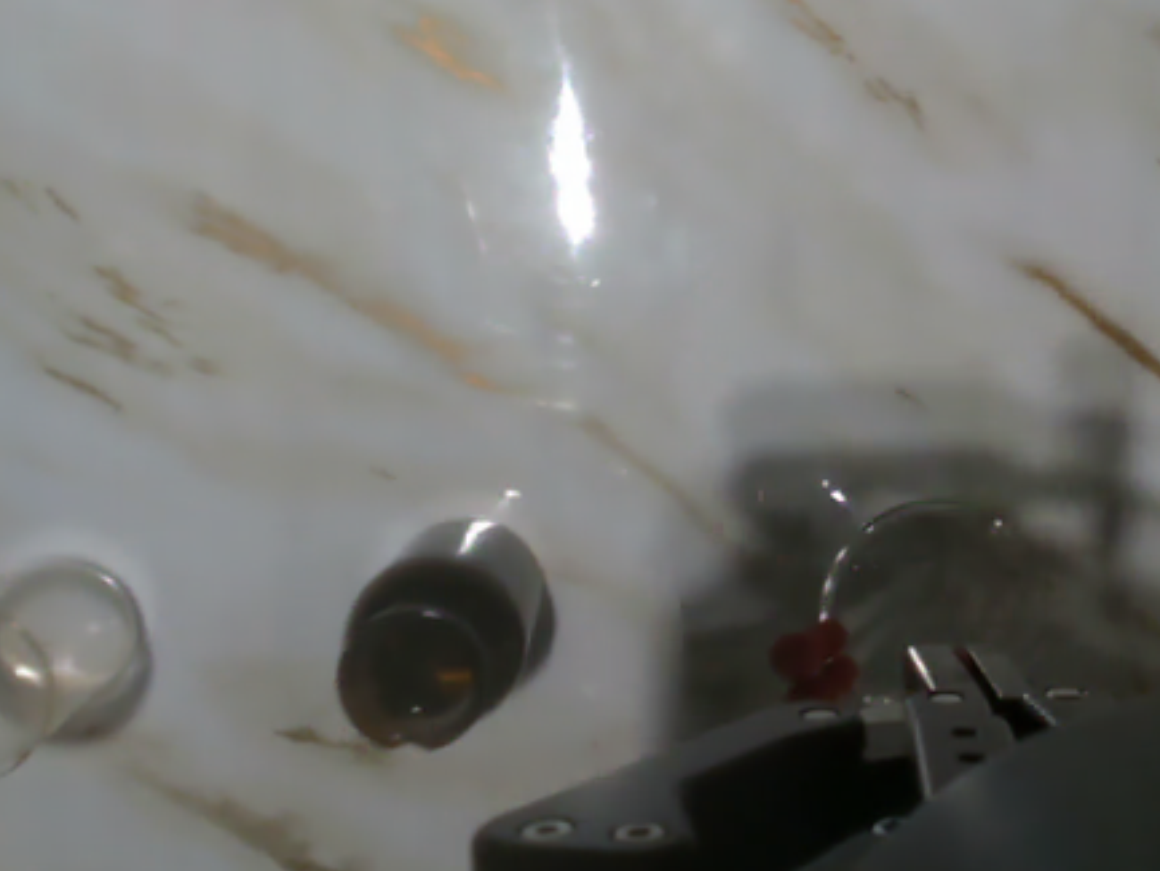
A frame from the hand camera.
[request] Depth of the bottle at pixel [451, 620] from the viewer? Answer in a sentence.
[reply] From the viewpoint of this photo, the bottle at pixel [451, 620] is 13.7 inches away.
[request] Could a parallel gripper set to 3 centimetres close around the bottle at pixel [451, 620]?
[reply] No
